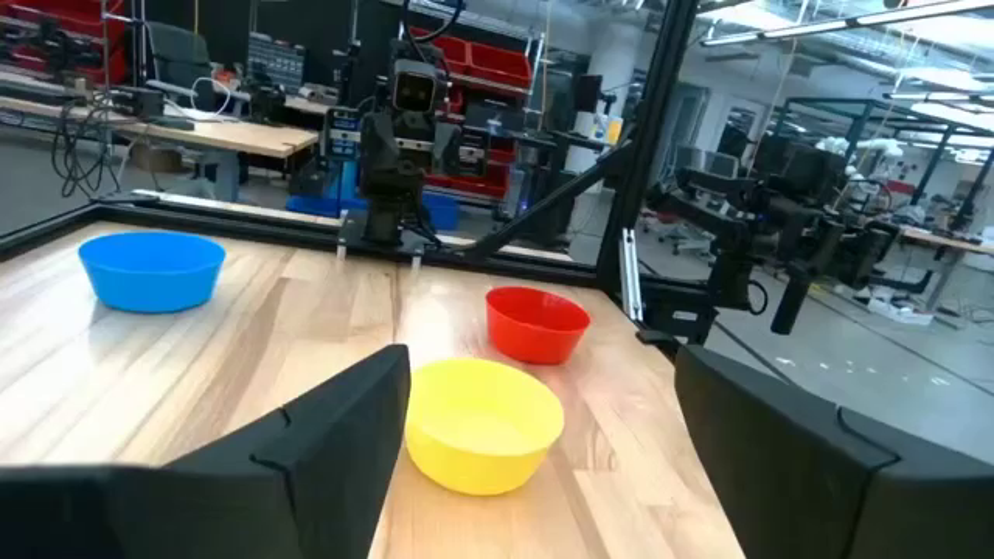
In the wrist view, how should the gripper be shifted to sit in line with the yellow bowl at (483,423)? A rough figure will do. Answer: 3 cm to the left / 19 cm down
Going 10 cm along the direction the fingers point: short of the yellow bowl at (483,423) still? Answer: yes
